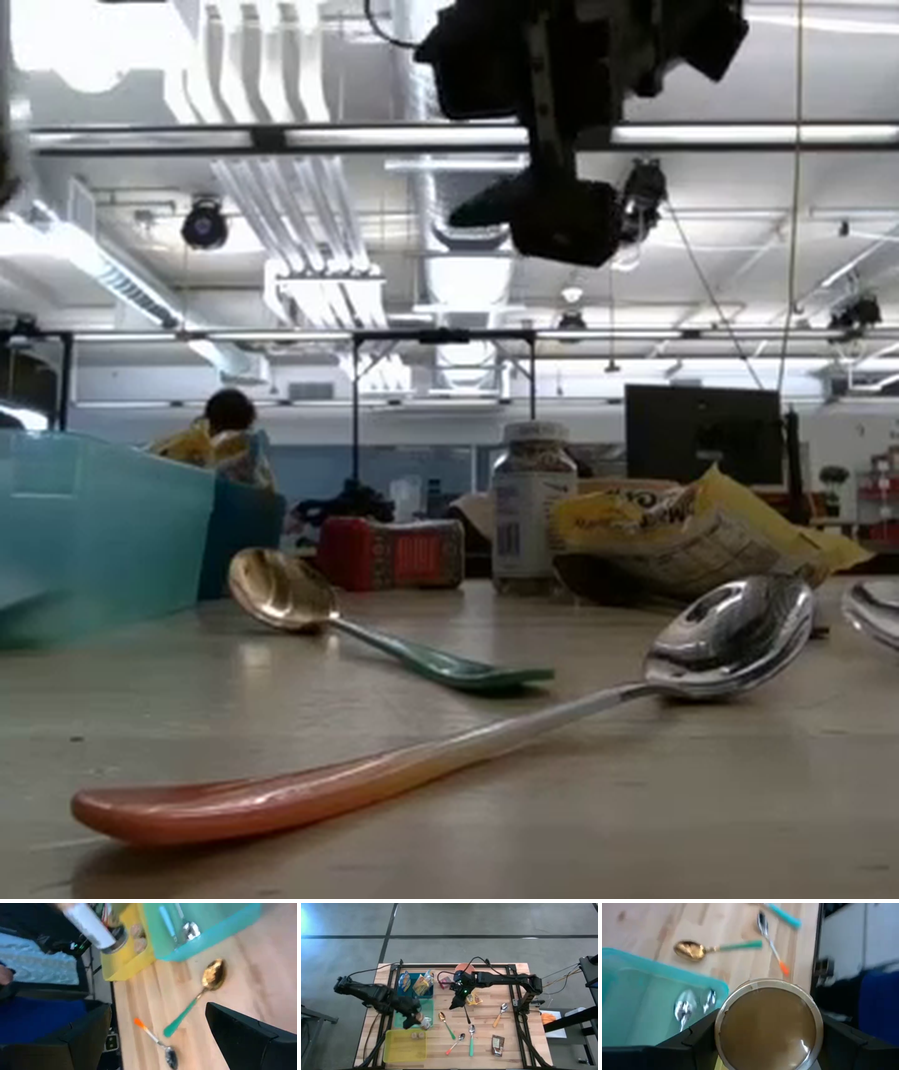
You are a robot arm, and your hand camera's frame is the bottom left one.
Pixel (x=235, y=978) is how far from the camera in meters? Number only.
0.257
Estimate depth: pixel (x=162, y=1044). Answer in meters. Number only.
0.348
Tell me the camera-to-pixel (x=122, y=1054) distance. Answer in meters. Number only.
0.444
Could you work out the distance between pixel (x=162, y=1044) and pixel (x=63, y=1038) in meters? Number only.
0.317
